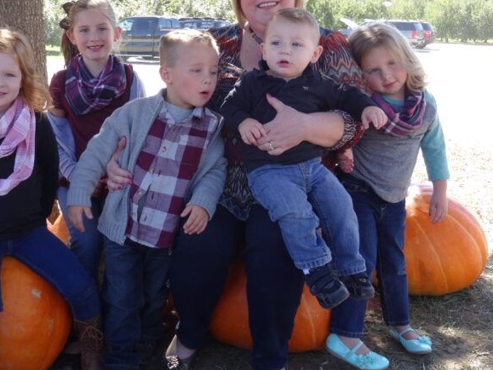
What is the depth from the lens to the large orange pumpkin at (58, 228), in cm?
358.0
